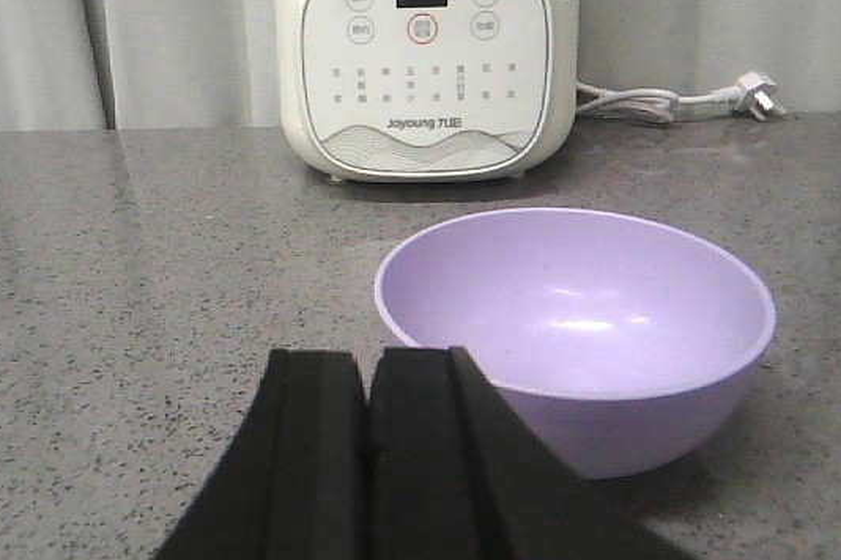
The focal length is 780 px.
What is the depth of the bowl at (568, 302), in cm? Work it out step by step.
Actual size ≈ 12.9 cm
Endpoints: (452, 220), (729, 416)
Apparent size = √((729 - 452)² + (416 - 220)²) = 339 px
Depth = focal length × actual size / apparent size = 780 × 12.9 / 339 = 29.7 cm
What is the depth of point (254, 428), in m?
0.092
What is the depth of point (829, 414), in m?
0.293
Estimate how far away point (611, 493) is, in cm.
26.2
